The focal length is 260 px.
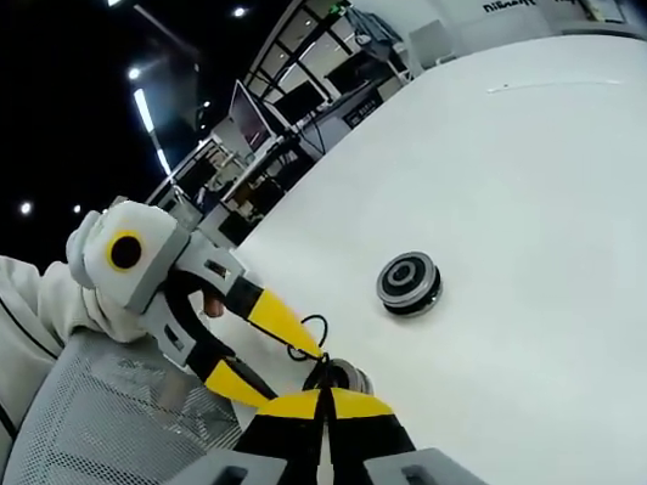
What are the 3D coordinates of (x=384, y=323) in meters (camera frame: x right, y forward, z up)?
(0.041, 0.162, -0.054)

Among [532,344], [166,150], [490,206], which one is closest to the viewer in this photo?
[532,344]

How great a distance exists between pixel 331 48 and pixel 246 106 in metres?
3.403

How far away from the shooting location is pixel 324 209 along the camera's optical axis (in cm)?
39.1

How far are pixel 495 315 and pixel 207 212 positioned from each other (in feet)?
13.681

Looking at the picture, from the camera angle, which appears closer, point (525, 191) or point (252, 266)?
point (525, 191)

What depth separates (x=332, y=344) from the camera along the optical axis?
18.0 centimetres

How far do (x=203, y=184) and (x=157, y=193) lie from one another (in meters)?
2.663

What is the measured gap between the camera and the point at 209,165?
137.55 inches

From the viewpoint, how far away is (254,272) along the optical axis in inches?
15.70

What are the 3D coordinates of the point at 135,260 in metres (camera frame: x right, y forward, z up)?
(-0.124, 0.138, -0.009)

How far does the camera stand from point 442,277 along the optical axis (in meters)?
0.158

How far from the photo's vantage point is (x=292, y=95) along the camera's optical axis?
250.8 centimetres

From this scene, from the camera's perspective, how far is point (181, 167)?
5.188 m

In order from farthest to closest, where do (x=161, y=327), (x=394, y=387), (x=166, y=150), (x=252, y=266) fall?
(x=166, y=150) → (x=252, y=266) → (x=161, y=327) → (x=394, y=387)

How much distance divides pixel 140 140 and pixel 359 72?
11.806ft

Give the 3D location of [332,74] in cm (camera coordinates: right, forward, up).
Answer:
(14.6, 313.1, 241.6)

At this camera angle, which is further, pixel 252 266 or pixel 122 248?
pixel 252 266

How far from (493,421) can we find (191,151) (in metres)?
6.417

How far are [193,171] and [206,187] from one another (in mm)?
327

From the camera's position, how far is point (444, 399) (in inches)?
3.89

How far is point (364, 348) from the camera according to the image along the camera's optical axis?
0.520 ft

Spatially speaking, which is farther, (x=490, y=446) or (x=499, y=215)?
(x=499, y=215)
